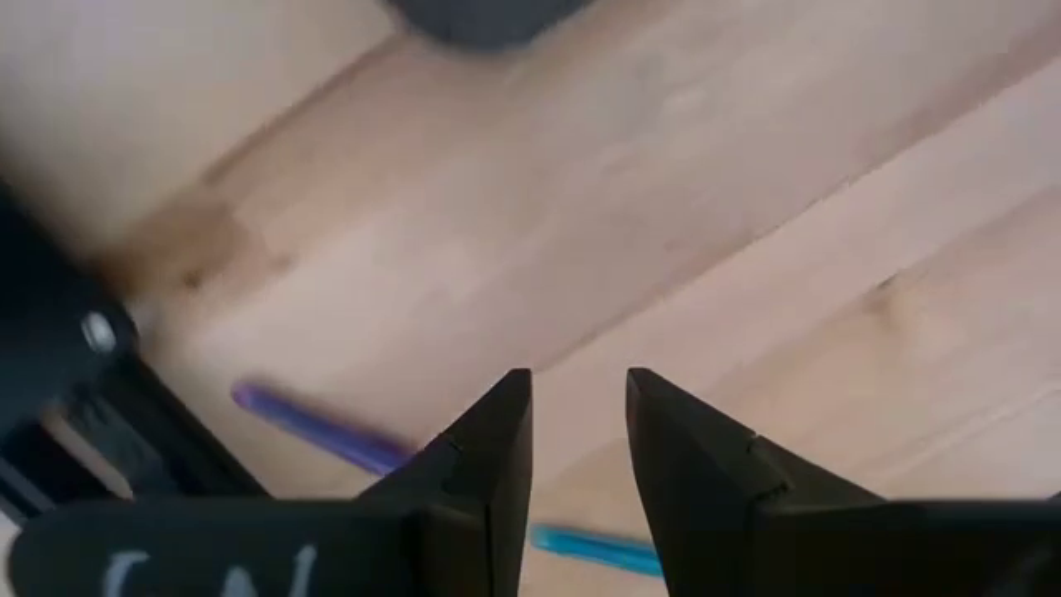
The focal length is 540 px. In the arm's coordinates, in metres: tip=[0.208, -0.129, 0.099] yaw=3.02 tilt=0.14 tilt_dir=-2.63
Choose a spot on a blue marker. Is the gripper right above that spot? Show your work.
Blue marker: at (624, 554)
Going straight down, the gripper lands at: (529, 279)
Error right in the picture ≈ 0.045 m
Error up in the picture ≈ -0.137 m
Picture right, in the arm's axes = (cos(yaw), sin(yaw)) = (cos(3.02), sin(3.02)) = (-0.993, 0.121)
Picture up, in the arm's axes = (-sin(yaw), cos(yaw)) = (-0.121, -0.993)
Move = error right × picture right + error up × picture up = 0.045 × (-0.993, 0.121) + (-0.137) × (-0.121, -0.993) = (-0.028, 0.141) m
Goal = tip + move = (0.208, -0.129) + (-0.028, 0.141) = (0.180, 0.012) m
Distance to move = √((-0.028)² + 0.141²) = 0.144 m
Lined up (within 0.02 m)? 0.144 ≥ 0.02, so no
